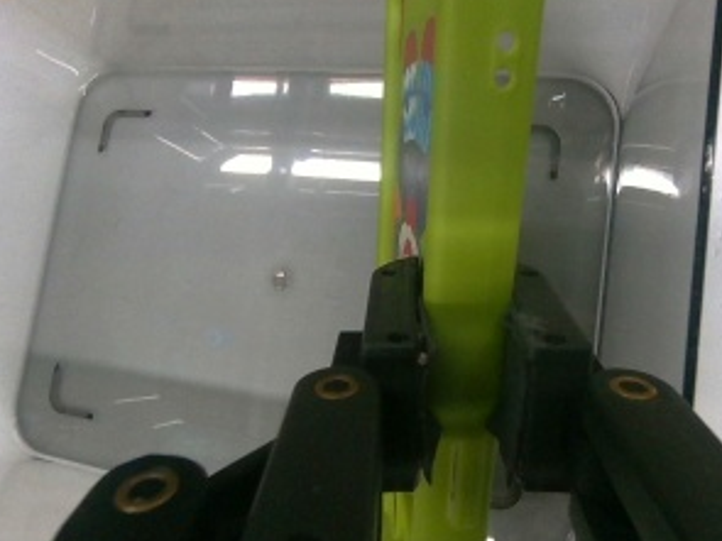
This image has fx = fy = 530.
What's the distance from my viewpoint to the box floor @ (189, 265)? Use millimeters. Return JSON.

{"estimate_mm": 216}

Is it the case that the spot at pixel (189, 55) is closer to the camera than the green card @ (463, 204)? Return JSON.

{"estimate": false}

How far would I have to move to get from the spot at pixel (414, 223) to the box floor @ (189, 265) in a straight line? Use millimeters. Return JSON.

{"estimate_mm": 143}

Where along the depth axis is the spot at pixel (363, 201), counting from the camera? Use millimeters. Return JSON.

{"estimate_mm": 196}

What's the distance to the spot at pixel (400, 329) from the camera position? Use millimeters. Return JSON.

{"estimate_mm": 79}

